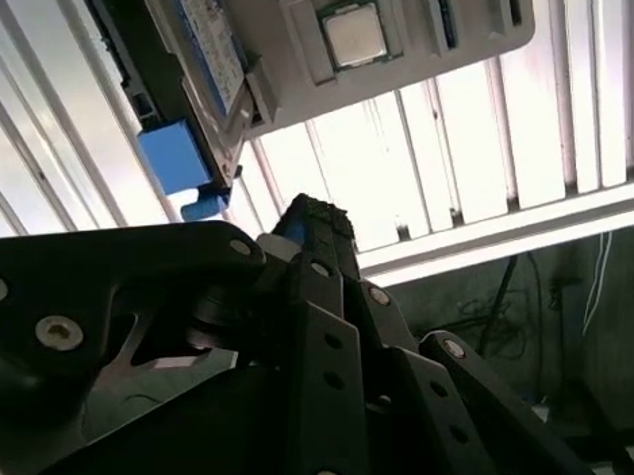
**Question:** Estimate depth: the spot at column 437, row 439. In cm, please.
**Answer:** 8.1 centimeters

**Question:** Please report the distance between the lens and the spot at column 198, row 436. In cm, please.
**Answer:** 7.0 centimeters

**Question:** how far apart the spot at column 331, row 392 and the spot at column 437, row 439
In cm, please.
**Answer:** 1.7 centimeters

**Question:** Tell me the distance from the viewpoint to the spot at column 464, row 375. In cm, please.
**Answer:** 11.2 centimeters

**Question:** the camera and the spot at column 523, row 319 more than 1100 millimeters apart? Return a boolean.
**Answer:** True

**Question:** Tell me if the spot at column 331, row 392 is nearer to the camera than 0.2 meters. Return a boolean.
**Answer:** True

